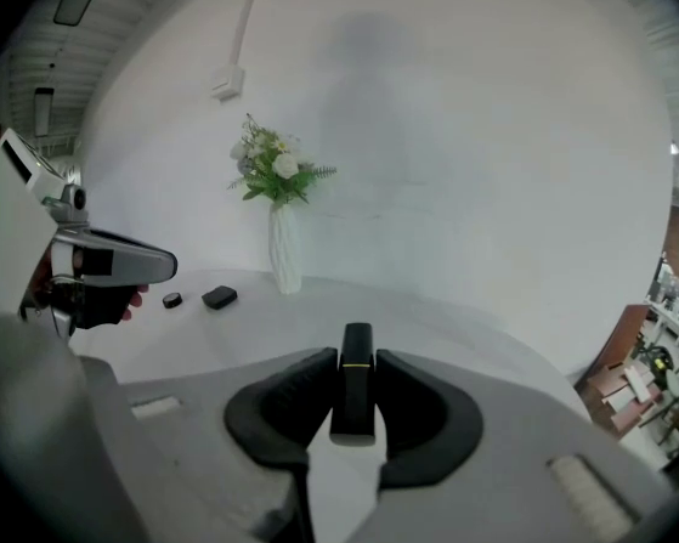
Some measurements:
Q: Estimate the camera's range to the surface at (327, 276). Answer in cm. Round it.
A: Looks like 51 cm.
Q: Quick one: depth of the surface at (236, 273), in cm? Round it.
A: It's 55 cm away.
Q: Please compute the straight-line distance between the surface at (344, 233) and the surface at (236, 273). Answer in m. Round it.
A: Best guess: 0.37 m.
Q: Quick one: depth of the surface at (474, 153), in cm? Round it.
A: Depth: 29 cm.
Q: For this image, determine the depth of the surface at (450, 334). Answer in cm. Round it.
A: Estimated at 30 cm.
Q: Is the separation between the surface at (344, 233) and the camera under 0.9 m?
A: yes
